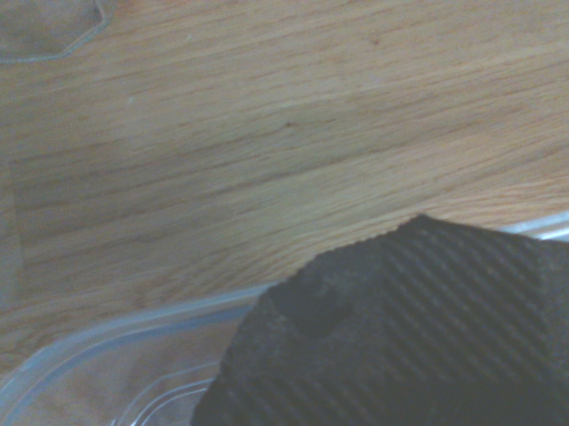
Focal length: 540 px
Looking through the camera, the surface at (189, 219) is about 205 mm away.
Looking through the camera, the surface at (332, 142) is about 216 mm away.
Looking through the camera, the surface at (36, 215) is about 201 mm away.
